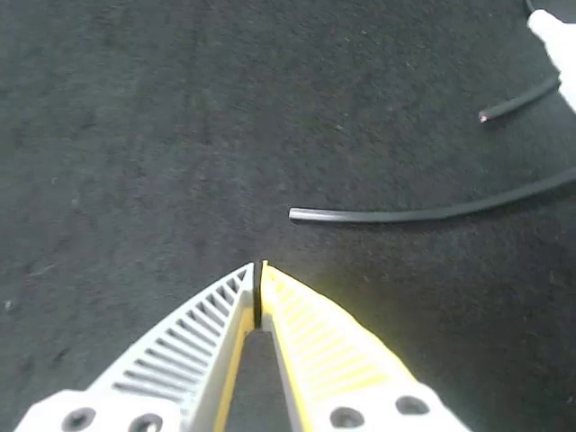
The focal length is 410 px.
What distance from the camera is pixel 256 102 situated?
208 mm

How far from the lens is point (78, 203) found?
0.646 feet

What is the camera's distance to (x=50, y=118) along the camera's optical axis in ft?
0.712

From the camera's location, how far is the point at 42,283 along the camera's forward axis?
0.184 metres

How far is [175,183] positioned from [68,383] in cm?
9.5

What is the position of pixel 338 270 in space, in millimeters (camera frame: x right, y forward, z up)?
(25, 173, -25)

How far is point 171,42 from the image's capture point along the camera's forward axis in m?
0.227

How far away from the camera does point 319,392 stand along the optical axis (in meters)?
0.081

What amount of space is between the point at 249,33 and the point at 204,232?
0.377 feet

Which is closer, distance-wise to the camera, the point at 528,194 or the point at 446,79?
the point at 528,194

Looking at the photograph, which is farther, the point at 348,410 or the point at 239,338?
the point at 239,338

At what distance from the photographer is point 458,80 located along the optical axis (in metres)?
0.201

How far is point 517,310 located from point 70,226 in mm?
196

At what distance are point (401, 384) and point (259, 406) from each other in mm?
94

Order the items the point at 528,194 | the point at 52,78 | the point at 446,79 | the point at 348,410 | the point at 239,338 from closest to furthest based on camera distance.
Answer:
the point at 348,410 < the point at 239,338 < the point at 528,194 < the point at 446,79 < the point at 52,78

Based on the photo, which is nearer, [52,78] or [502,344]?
[502,344]

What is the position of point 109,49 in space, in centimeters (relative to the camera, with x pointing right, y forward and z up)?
(-9.5, 23.0, 9.1)

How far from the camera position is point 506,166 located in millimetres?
182

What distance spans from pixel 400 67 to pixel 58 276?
19.0 cm

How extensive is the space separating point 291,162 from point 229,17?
0.323 ft

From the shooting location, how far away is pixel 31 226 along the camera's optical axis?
0.641ft

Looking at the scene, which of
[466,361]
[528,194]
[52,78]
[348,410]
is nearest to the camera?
[348,410]

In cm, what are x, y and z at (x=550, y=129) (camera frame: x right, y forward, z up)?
(12.4, 18.7, 3.7)
